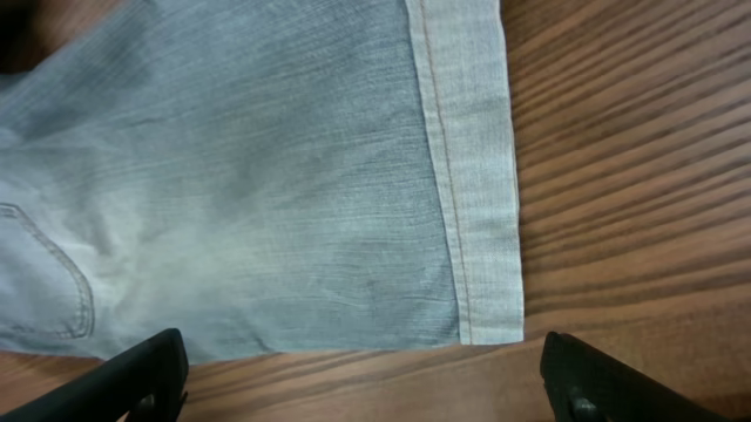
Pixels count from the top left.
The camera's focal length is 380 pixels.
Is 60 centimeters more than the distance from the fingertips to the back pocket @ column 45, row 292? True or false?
True
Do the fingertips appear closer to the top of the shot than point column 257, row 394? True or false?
True
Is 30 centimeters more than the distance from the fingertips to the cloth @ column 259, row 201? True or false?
True
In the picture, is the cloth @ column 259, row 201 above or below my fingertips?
Above
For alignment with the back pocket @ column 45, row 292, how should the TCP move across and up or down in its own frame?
Left 27.9 centimeters; down 12.6 centimeters
